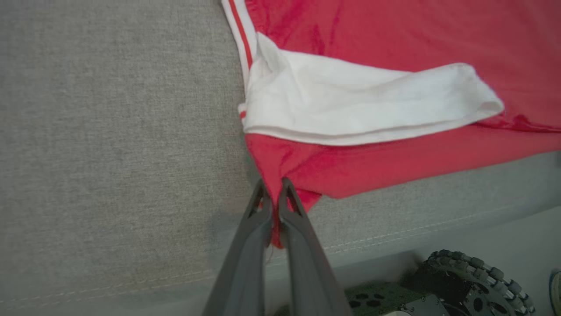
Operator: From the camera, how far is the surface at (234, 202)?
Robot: Around 13.1 cm
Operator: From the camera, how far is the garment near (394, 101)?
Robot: Around 14.4 cm
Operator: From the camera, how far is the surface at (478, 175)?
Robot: Around 17.7 cm
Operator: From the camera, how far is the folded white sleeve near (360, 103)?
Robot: Around 13.8 cm
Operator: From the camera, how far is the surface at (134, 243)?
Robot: Around 11.9 cm
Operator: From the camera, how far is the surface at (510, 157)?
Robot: Around 17.3 cm
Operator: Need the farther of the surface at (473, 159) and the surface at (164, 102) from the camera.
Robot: The surface at (473, 159)
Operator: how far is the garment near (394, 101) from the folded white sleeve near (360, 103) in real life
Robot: Around 2.7 cm
